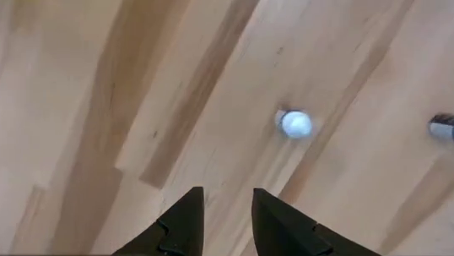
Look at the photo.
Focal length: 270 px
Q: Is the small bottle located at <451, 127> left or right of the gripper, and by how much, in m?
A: 0.158 right
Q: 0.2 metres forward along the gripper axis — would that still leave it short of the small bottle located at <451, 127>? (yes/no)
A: No
